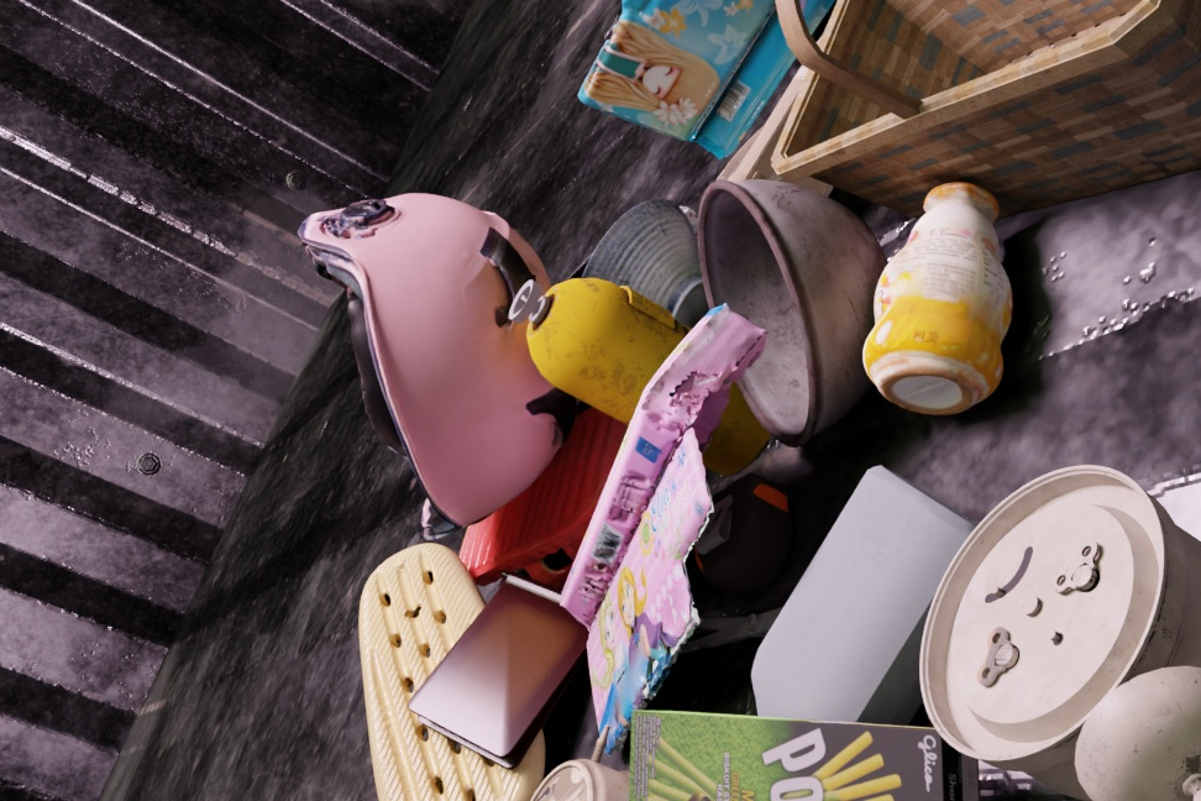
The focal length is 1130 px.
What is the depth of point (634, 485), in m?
0.57
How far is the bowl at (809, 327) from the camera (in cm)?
60.2
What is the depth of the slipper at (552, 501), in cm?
80.7
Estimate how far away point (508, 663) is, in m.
0.72
